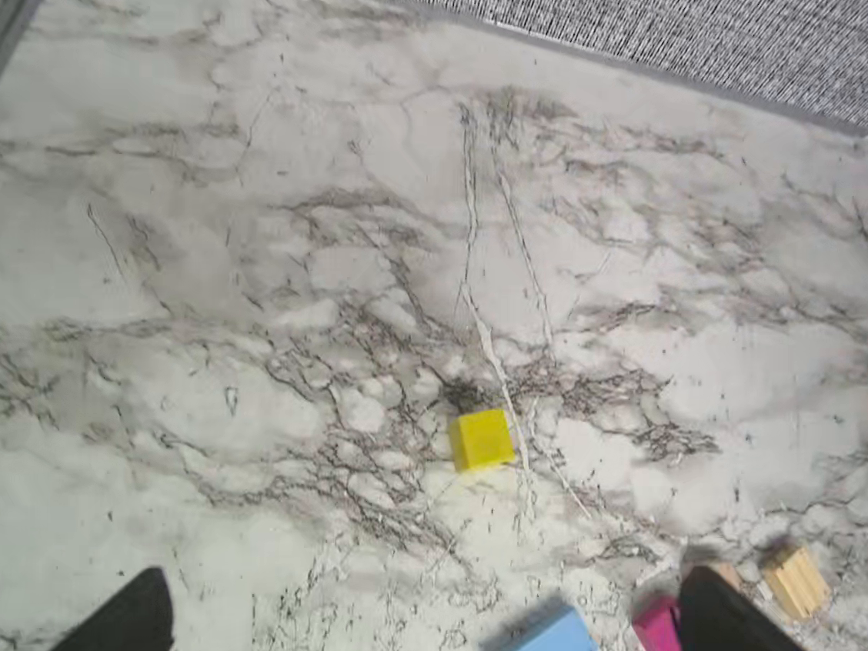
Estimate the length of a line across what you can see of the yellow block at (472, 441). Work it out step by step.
Physical size: about 3.5 cm
Edges: (452, 446), (509, 433)
Size in pixels = sqrt((509 - 452)^2 + (446 - 433)^2) = 58 px
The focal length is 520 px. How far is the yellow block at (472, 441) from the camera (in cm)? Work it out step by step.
Depth = focal length * physical size / size in pixels = 520 * 3.5 / 58 = 31.4 cm
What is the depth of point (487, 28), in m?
0.47
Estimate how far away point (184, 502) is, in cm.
29.6
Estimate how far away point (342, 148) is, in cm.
39.6
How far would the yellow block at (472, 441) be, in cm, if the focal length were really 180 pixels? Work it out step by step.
Depth = focal length * physical size / size in pixels = 180 * 3.5 / 58 = 10.9 cm
